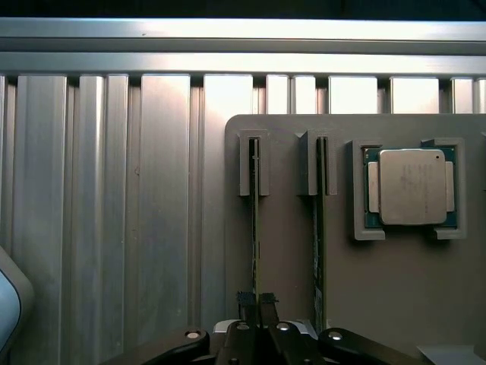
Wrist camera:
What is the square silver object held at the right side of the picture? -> A computer processor (CPU)
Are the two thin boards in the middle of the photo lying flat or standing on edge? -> They are standing on edge in their holders.
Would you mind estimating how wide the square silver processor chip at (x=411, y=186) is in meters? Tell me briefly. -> 0.038 m, roughly.
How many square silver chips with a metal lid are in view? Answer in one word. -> One
